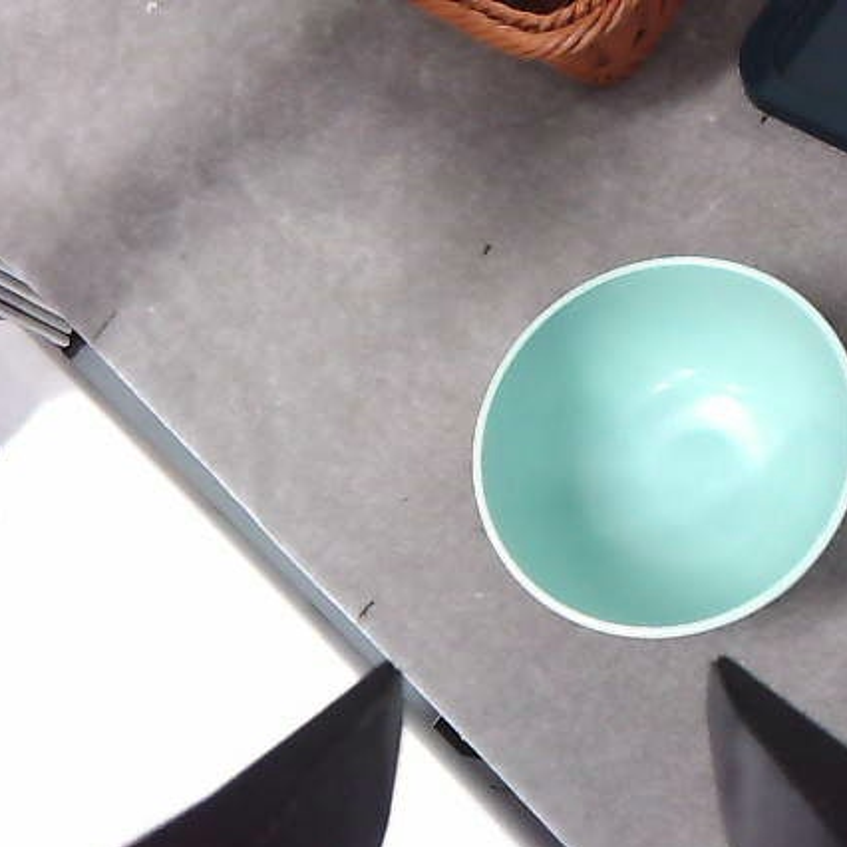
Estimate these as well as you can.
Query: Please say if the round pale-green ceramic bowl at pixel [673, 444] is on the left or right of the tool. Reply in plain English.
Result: Relative to my fingers, the round pale-green ceramic bowl at pixel [673, 444] is on my right.
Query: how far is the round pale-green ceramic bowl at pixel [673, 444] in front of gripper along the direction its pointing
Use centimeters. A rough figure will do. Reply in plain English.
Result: Ignoring sideways offset, the round pale-green ceramic bowl at pixel [673, 444] is ahead of the fingertips along the approach axis by 20 centimetres.
